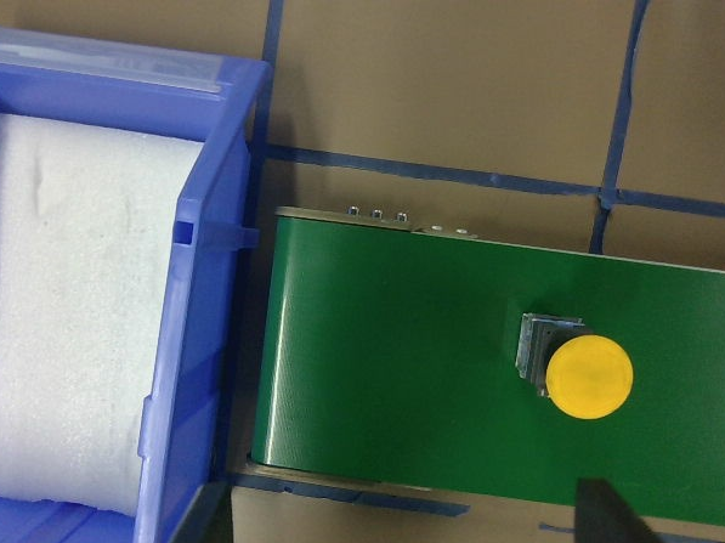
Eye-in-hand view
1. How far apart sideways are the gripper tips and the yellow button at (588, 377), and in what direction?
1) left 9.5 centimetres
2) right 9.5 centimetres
2
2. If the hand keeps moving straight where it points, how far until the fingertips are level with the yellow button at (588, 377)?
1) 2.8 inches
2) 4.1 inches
2
